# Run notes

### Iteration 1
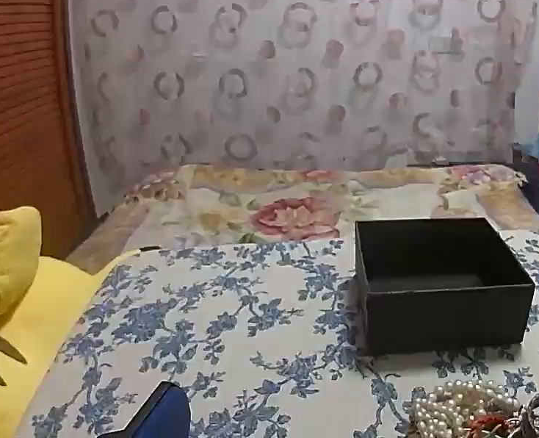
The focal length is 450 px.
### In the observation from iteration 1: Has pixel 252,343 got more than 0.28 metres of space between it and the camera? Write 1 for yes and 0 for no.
1


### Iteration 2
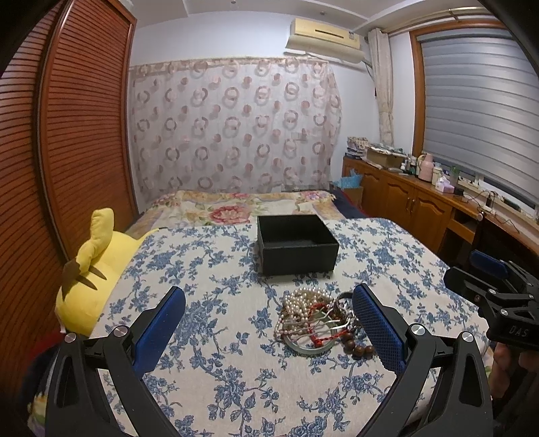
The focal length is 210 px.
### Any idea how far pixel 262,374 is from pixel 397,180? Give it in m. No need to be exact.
1.8 metres

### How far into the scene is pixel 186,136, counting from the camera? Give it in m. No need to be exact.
1.9 metres

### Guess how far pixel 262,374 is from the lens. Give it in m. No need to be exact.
0.2 metres


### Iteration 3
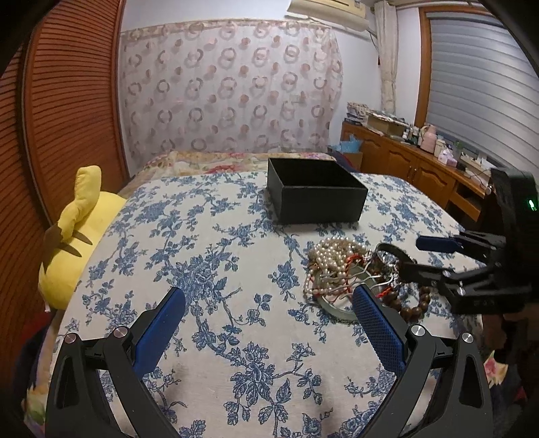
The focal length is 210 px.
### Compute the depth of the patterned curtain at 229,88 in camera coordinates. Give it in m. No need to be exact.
1.7 metres

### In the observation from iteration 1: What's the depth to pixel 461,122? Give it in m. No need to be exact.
2.1 metres

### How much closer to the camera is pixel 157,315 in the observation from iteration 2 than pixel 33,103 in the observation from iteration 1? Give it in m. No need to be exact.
1.0 metres


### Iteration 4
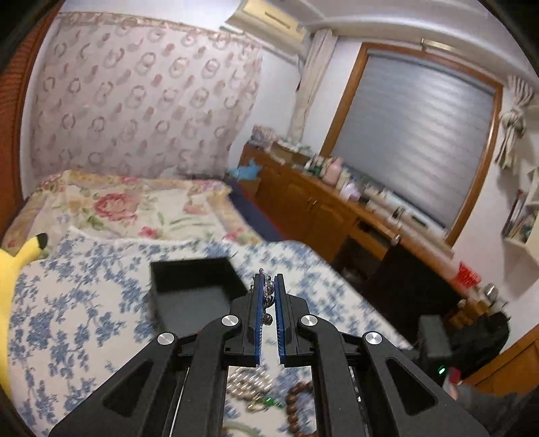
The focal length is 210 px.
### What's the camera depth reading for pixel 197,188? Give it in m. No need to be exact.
1.3 metres


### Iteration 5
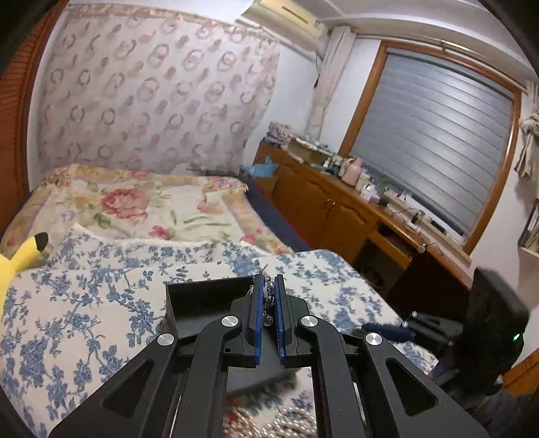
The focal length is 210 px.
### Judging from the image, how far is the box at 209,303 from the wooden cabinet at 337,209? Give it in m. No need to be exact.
1.4 metres

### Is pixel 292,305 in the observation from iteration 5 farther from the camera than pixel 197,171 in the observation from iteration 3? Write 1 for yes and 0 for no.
0

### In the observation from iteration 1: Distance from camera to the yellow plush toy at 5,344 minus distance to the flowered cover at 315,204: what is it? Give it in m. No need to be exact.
-0.8 metres


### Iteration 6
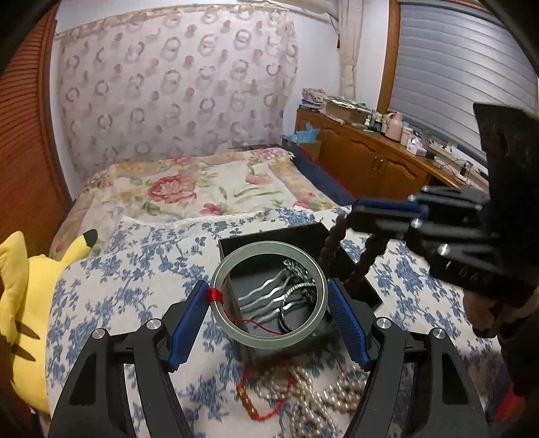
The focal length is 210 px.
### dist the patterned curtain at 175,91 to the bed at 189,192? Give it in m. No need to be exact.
1.2 metres

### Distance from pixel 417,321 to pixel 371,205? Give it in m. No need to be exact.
0.2 metres

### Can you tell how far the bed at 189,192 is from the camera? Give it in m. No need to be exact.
0.9 metres

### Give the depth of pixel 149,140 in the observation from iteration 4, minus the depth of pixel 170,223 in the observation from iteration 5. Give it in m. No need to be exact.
0.8 metres

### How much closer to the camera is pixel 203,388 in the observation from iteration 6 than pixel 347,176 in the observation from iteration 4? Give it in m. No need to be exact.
1.5 metres

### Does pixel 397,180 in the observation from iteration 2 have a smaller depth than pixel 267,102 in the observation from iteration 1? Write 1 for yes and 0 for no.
1

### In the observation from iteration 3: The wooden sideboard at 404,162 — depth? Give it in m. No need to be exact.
1.3 metres

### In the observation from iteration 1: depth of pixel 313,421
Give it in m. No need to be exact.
0.3 metres

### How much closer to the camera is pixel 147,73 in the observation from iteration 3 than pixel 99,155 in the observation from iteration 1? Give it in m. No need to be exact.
1.0 metres

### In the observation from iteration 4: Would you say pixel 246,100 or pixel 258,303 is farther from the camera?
pixel 246,100

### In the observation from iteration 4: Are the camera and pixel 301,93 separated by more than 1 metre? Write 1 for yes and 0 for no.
1

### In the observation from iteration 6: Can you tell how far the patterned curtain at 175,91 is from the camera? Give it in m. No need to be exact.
1.4 metres

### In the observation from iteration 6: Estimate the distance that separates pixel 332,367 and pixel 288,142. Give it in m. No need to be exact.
1.9 metres

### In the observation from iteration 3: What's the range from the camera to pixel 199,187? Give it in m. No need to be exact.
0.4 metres

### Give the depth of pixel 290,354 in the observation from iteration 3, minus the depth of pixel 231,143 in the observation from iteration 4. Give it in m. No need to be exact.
-1.9 metres

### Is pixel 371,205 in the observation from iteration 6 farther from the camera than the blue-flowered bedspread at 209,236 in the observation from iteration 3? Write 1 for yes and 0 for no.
0

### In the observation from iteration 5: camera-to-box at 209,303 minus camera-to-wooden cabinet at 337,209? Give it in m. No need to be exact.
-1.2 metres

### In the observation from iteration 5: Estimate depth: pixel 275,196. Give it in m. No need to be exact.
2.0 metres

